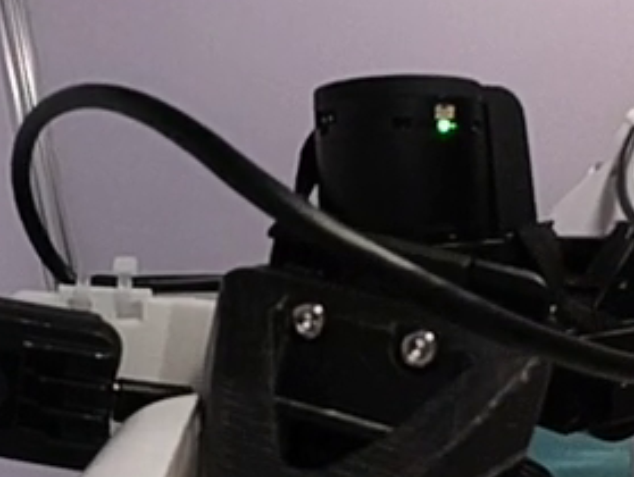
depth to point 526,360 ... 130 millimeters
point 480,469 observed depth ... 110 millimeters
less depth (point 444,141 vs point 346,403) ... Point 346,403
point 444,141 ↔ point 391,366 distance ... 106 millimeters
point 485,30 depth (from camera) ... 699 millimeters
